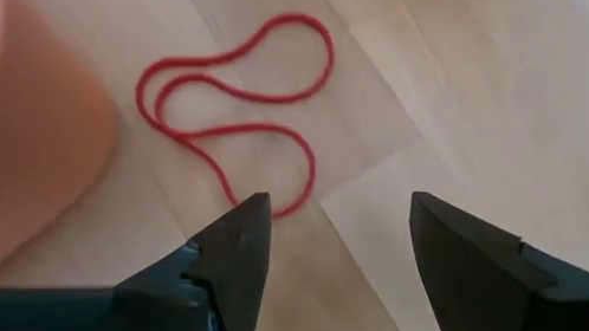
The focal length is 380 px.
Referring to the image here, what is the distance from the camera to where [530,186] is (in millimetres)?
143

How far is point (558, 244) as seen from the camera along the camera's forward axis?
0.458 feet

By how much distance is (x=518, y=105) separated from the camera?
14.9 cm

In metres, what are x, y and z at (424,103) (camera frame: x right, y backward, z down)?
(0.051, -0.149, -0.024)

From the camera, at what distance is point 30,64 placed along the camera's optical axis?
0.281ft

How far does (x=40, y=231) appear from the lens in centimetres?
14.0

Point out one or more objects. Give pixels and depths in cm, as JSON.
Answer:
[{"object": "wooden table", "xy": [492, 79], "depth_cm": 15.1}]

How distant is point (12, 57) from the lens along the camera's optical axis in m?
0.078

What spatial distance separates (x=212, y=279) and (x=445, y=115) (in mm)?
118

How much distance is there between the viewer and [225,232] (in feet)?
0.266

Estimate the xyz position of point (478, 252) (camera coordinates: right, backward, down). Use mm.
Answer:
(35, -72, 16)

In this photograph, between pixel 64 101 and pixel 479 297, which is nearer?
pixel 479 297

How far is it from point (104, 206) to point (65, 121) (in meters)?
0.045

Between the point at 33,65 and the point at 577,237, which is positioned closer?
the point at 33,65

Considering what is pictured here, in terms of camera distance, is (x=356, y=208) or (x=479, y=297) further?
(x=356, y=208)

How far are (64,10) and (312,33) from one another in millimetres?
103

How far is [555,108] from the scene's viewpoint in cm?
14.9

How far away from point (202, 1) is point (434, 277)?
135mm
